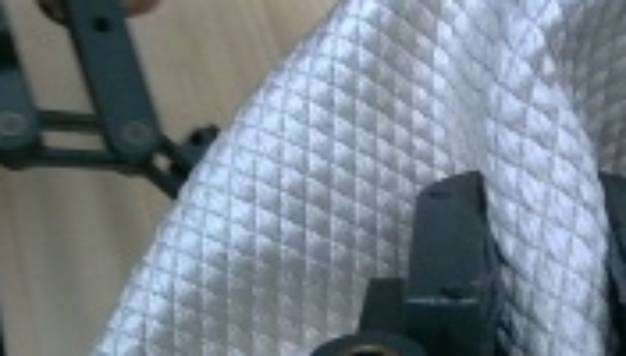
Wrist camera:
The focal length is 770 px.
<question>How far off is the point at (417, 8) from whoever took this picture?
A. 0.10 m
B. 0.16 m
C. 0.06 m
D. 0.04 m</question>
<answer>A.</answer>
<question>How far off is the point at (609, 12) from whoever took this picture?
A. 0.04 m
B. 0.08 m</question>
<answer>B.</answer>
<question>How far off is the quilted cloth near (609, 65) from whoever took this picture?
A. 0.05 m
B. 0.09 m</question>
<answer>B.</answer>
